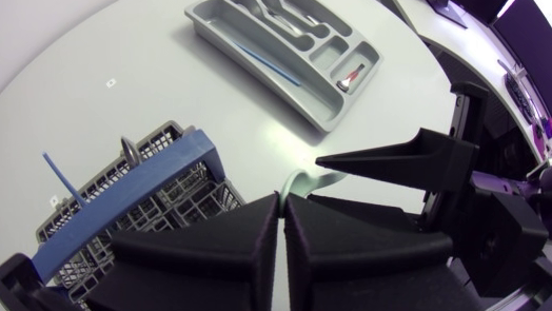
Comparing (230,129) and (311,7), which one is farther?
(311,7)

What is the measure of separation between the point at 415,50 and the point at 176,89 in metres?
0.687

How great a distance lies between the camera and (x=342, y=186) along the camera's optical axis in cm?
38.1

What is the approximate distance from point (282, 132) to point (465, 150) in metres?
0.305

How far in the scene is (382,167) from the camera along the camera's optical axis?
0.403 feet

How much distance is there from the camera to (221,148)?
358 mm

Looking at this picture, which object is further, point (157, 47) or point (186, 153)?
point (157, 47)

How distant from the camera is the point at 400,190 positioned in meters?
0.406

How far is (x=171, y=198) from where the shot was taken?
8.07 inches

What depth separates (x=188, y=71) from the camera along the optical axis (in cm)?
39.2

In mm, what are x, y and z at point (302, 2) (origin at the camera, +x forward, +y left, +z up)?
(500, -66, 375)

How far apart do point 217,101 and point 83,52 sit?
1.116 feet

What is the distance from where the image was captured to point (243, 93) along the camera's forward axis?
15.76 inches

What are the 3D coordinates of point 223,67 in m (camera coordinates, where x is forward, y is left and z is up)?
(0.411, 0.097, 0.159)

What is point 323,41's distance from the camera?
1.416 feet

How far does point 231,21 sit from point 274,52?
4.74 inches

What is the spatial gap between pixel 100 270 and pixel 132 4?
0.573 meters

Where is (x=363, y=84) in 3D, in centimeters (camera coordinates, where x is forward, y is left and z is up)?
(43.5, -17.4, 13.8)

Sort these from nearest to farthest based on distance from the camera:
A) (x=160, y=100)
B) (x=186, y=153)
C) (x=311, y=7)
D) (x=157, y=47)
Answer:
(x=186, y=153), (x=160, y=100), (x=157, y=47), (x=311, y=7)

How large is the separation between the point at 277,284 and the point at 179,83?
357 mm

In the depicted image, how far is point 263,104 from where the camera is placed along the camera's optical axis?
15.79 inches

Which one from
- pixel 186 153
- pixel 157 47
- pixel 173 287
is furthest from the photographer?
pixel 157 47

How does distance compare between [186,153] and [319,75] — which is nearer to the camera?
[186,153]
